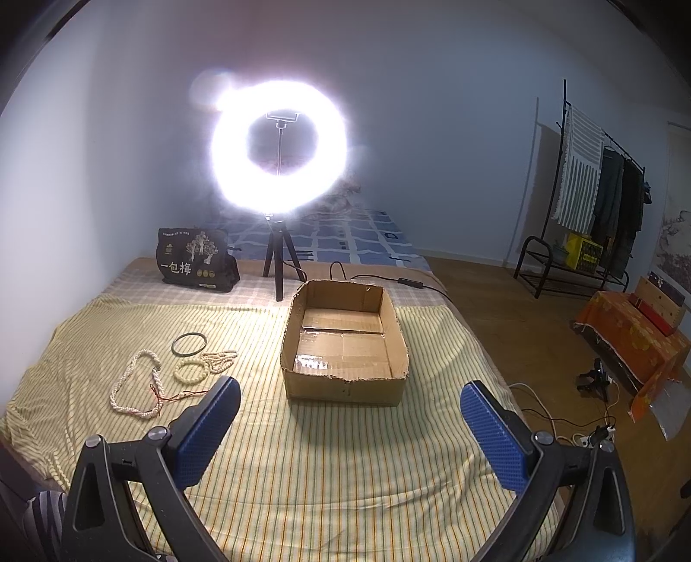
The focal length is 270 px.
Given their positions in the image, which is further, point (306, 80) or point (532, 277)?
point (532, 277)

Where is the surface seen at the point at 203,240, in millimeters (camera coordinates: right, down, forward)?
(-349, -145, 558)

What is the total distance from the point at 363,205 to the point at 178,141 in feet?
4.193

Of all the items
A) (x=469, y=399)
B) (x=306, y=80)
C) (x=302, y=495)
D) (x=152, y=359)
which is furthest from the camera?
(x=306, y=80)

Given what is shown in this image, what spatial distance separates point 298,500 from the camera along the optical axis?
8.93 inches

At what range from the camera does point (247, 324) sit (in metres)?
0.492

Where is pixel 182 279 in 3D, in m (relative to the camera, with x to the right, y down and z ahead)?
(-0.423, -0.055, 0.583)

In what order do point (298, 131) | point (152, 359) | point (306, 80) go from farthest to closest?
1. point (306, 80)
2. point (298, 131)
3. point (152, 359)

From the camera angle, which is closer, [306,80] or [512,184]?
[306,80]

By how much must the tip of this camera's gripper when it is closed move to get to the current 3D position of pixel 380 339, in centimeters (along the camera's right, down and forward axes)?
(5.8, 3.5, 35.7)

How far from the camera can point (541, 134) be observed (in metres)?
1.428

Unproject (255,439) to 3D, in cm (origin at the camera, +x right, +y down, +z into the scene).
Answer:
(-11.8, 17.5, 28.9)

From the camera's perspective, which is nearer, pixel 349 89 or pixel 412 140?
pixel 349 89

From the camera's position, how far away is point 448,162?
5.325 feet

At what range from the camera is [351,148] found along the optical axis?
61.72 inches

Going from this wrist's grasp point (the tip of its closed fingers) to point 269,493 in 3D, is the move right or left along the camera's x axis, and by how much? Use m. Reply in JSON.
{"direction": "left", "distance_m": 0.089}

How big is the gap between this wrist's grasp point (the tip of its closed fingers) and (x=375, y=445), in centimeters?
22.8

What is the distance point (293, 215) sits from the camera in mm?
1302

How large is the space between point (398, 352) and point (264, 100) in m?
0.544

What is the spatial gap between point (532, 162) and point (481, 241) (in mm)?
859

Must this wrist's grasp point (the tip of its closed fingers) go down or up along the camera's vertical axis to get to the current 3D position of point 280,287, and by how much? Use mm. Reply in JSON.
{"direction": "up", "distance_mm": 67}

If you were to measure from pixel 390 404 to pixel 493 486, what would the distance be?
0.192 meters

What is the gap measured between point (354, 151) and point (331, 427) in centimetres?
172.2

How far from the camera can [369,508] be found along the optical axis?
0.226 meters

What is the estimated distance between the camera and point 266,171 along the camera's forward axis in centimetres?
50.1

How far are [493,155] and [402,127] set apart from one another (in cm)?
74.0

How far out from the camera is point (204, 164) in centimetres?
104.2
